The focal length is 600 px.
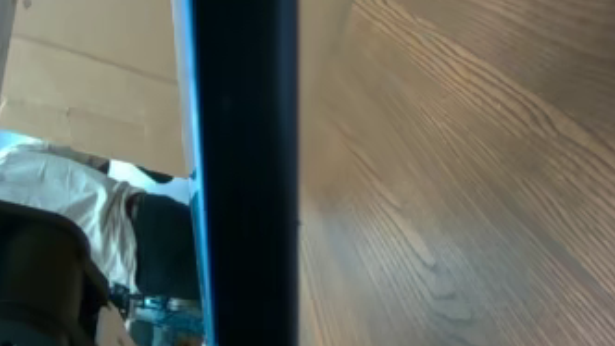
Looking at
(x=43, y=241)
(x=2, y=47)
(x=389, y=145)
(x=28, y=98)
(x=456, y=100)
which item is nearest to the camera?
(x=2, y=47)

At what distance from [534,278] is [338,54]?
54.8 cm

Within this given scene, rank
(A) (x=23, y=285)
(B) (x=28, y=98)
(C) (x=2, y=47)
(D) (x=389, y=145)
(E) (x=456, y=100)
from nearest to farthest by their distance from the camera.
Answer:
(C) (x=2, y=47) < (A) (x=23, y=285) < (E) (x=456, y=100) < (D) (x=389, y=145) < (B) (x=28, y=98)

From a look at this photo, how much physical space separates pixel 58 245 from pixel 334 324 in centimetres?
42.2

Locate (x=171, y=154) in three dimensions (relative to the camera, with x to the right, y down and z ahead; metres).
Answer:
(-0.219, -0.030, 0.948)

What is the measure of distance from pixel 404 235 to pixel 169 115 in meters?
0.480

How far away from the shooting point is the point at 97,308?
33.6cm

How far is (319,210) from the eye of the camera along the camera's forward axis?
2.677ft

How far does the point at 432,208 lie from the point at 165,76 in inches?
20.02

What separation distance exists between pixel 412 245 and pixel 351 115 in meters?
0.265

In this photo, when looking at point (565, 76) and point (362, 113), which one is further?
point (362, 113)

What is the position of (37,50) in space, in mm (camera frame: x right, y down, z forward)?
(-394, -179, 843)

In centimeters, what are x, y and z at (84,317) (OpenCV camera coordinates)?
(-12.4, 8.0, 32.7)

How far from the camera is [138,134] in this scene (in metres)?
0.924

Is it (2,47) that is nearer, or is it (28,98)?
(2,47)

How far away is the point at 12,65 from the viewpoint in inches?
33.21

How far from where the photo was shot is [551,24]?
45.6cm

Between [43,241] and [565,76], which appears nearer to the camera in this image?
[43,241]

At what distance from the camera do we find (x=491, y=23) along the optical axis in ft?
1.740

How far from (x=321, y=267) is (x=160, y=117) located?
1.171 feet

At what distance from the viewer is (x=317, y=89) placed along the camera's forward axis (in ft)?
3.086

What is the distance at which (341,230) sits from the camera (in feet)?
2.403

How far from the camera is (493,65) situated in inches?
20.19
